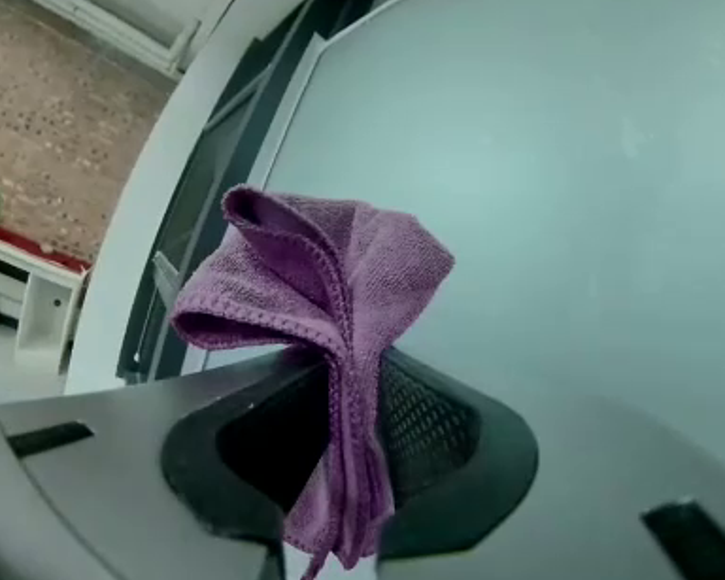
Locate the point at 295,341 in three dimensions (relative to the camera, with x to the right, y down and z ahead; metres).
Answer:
(-0.021, 0.016, 0.090)

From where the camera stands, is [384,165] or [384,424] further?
[384,165]

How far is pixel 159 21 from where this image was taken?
1422mm

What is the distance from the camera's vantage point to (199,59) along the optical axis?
1174mm

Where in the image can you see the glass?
[659,146]

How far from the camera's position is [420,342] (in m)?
0.32

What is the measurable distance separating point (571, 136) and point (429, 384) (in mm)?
306

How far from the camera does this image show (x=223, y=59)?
49.70 inches

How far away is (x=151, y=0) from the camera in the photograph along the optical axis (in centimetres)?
119.8

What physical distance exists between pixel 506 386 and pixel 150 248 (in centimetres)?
167.8

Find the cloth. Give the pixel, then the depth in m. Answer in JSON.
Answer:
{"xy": [320, 278], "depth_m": 0.094}

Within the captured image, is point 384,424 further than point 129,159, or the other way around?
point 129,159

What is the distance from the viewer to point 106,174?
176.2 cm

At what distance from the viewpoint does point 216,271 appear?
95 millimetres

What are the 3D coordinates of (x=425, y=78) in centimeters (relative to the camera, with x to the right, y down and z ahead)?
(11.2, -35.4, 39.0)

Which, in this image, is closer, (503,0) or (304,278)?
(304,278)

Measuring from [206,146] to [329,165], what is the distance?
3.570ft

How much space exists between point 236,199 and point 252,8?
1946 mm

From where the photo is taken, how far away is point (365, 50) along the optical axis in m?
0.55
